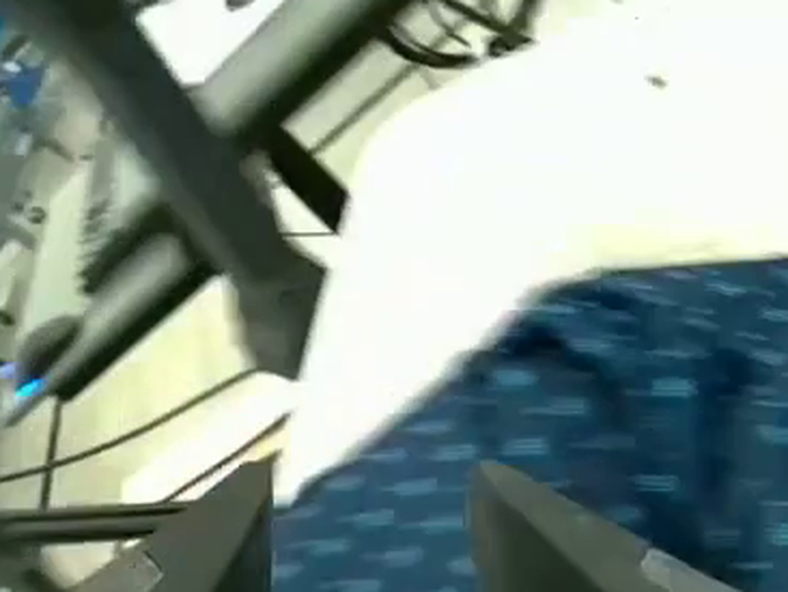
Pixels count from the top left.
Question: Are the gripper fingertips closer than 20 centimetres to the navy dotted garment located at column 722, row 433?
Answer: Yes

